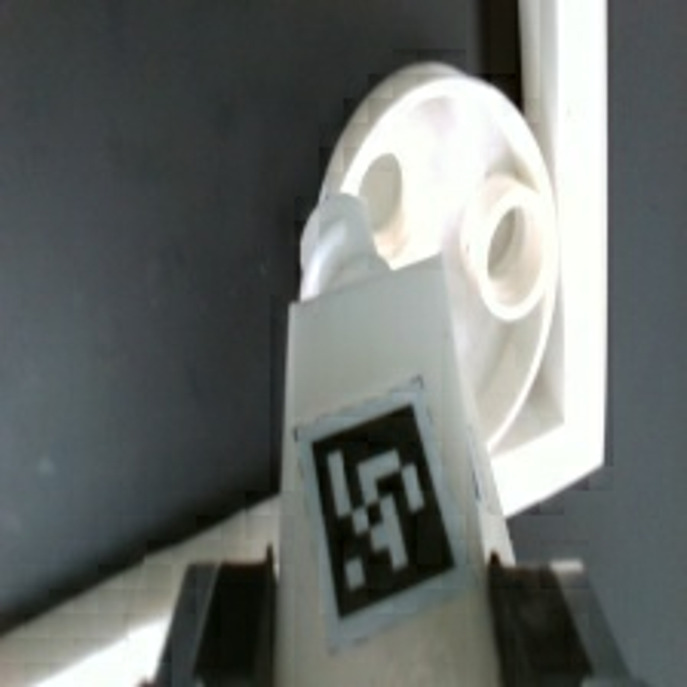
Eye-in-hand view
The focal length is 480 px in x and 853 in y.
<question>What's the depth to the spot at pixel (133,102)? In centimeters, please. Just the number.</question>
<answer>19.4</answer>
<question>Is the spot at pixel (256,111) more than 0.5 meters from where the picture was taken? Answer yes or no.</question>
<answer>No.</answer>
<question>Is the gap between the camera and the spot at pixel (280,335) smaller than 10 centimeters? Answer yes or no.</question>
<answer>No.</answer>
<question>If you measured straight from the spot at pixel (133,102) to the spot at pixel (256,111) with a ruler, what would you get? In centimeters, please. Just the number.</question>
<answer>4.8</answer>
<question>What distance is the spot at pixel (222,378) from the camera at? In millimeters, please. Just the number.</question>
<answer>225</answer>
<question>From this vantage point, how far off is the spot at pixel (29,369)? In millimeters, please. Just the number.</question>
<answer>210</answer>
